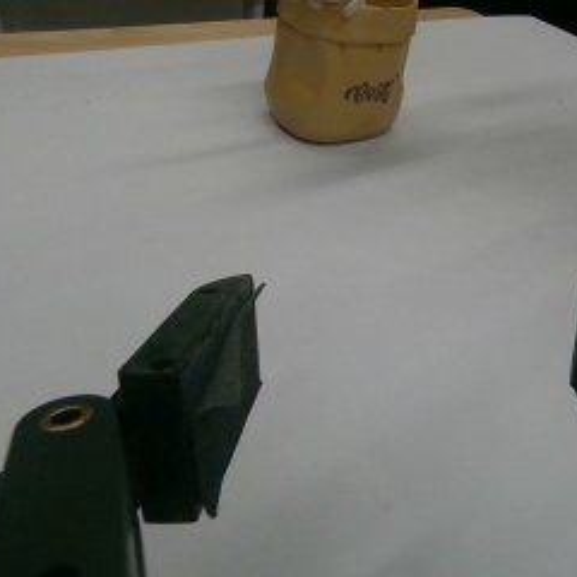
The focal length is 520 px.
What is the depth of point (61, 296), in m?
0.197
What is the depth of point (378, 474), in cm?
16.6
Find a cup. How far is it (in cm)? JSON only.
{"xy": [337, 75], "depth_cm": 28.6}
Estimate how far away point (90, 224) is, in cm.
23.0
